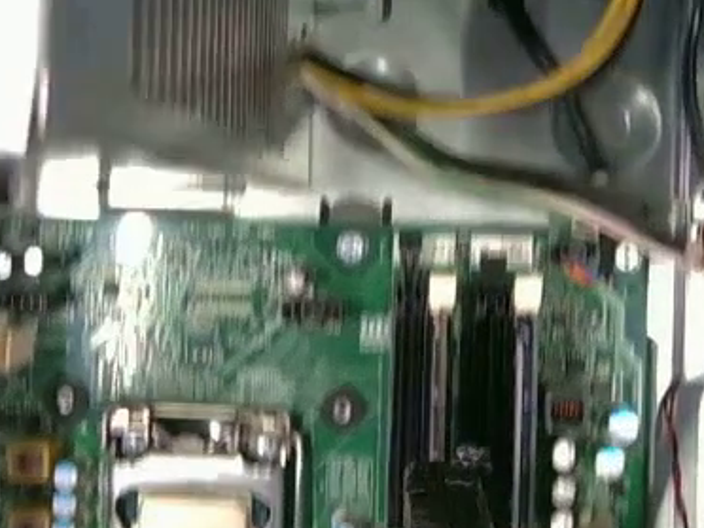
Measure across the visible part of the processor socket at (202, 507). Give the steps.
Physical size ≈ 5.0 cm
Opposite edges: (110, 507), (301, 507)
Size in the image = 301 − 110 = 191 px
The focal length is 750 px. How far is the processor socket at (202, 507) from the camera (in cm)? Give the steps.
Distance from the camera = focal length × physical size / size in the image = 750 × 5.0 / 191 = 19.6 cm
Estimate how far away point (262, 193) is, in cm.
21.0
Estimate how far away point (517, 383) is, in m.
0.182
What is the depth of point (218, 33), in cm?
11.4
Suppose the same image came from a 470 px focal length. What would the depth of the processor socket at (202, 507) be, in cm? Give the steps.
Distance from the camera = focal length × physical size / size in the image = 470 × 5.0 / 191 = 12.3 cm
